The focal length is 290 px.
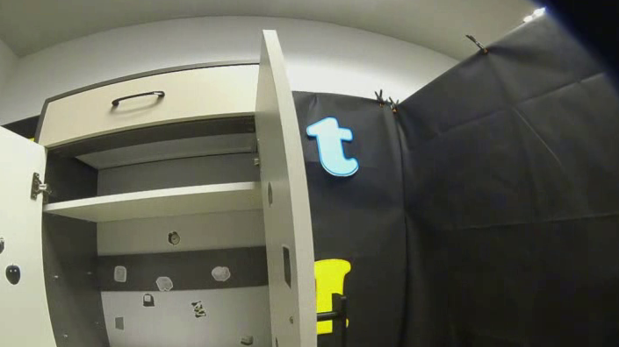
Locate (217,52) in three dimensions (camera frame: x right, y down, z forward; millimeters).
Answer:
(-427, -763, 1336)

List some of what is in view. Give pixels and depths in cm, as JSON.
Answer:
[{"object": "shoe cabinet", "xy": [167, 230], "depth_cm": 69.9}]

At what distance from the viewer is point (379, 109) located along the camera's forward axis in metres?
1.341

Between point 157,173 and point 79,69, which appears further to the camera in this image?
point 79,69

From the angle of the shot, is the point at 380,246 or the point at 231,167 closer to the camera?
the point at 231,167

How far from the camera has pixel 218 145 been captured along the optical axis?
697mm

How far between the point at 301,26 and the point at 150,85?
134.6 cm

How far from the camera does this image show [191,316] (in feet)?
2.105

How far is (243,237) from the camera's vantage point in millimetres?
759

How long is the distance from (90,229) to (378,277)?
104.6 cm

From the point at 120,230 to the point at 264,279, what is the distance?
0.455m

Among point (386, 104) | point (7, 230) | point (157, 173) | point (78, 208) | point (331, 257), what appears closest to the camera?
point (7, 230)

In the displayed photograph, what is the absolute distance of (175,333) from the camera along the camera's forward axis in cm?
60.8

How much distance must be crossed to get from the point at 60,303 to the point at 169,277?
0.326 meters

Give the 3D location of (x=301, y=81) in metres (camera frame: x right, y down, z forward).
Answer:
(-0.014, -0.504, 1.308)

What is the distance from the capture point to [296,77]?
131.4cm

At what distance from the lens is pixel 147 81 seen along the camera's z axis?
0.521 meters

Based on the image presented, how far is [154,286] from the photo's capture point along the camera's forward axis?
0.636 m
